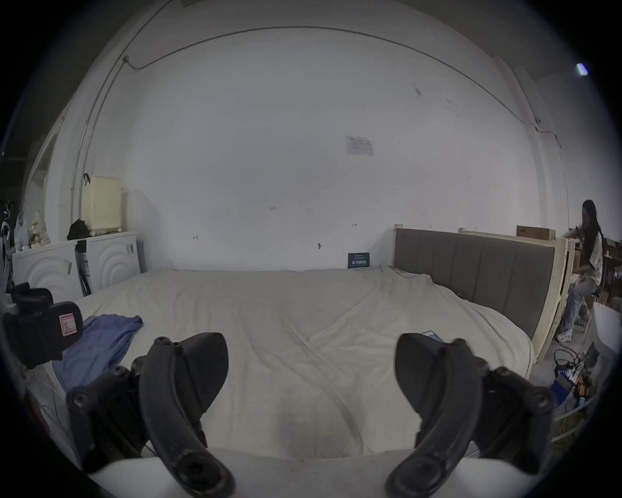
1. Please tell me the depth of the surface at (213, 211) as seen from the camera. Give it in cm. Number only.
127.0
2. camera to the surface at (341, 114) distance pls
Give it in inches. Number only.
48.7
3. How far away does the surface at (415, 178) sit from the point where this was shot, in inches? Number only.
52.8
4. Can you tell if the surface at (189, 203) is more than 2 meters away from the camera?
No.
